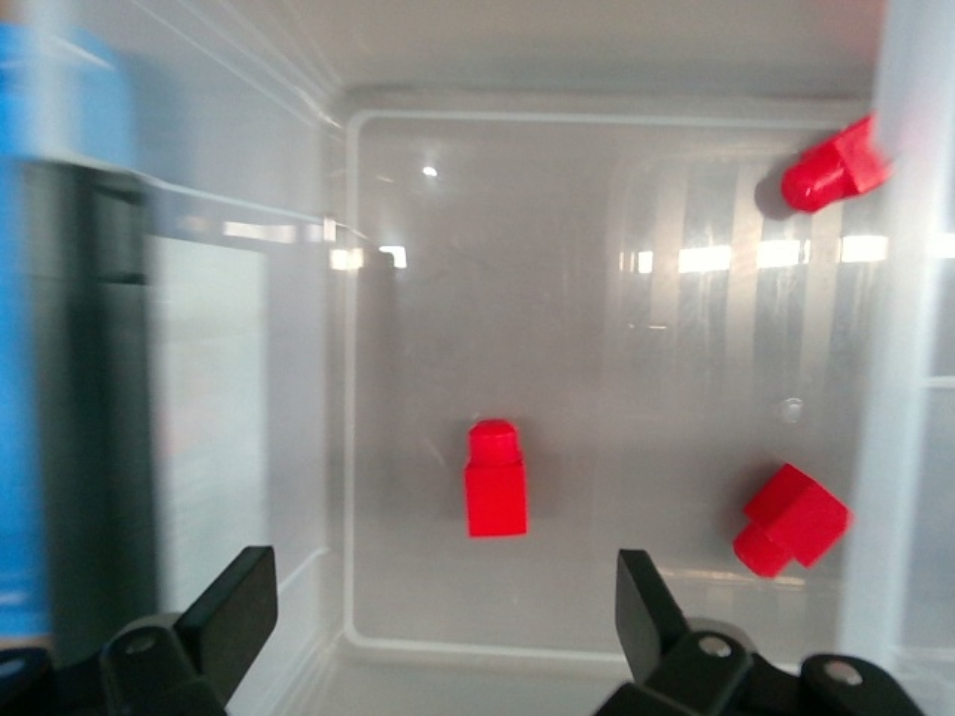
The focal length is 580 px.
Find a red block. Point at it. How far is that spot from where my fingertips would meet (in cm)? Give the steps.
Where the fingertips would meet: pixel (445, 583), depth: about 16.4 cm
Red block: pixel (797, 518), depth: about 29.3 cm
Ahead = object depth - fingertip depth = 29.3 - 16.4 = 12.9 cm
Right of the fingertips: about 17.1 cm
Down from the fingertips: about 1.6 cm
Distance = sqrt(ahead^2 + right^2 + down^2) = sqrt(12.9^2 + 17.1^2 + 1.6^2) = 21.5 cm
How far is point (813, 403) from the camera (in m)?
0.317
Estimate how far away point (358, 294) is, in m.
0.323
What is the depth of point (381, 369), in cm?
32.8
